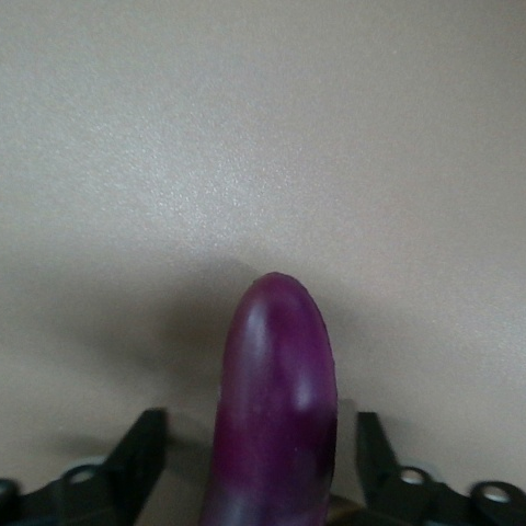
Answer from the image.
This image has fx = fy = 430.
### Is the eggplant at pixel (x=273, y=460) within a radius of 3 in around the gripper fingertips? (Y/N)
Y

